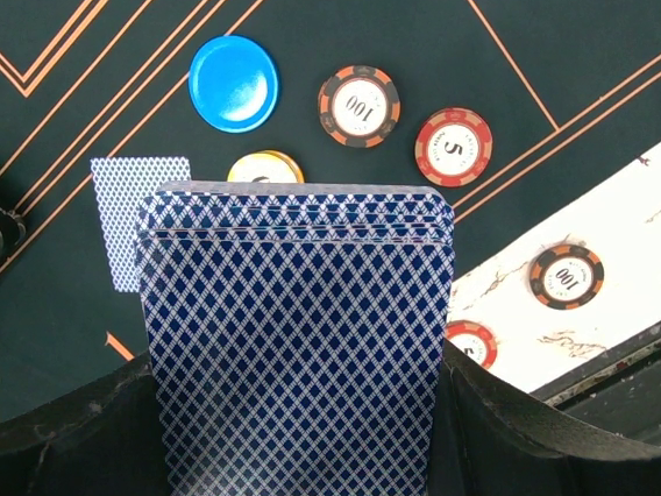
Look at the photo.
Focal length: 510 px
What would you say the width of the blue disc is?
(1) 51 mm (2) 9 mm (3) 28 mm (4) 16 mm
1
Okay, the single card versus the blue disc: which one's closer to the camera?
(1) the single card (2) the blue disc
2
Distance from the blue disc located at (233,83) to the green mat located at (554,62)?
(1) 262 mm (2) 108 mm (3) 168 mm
3
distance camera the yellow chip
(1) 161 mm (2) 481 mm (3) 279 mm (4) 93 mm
3
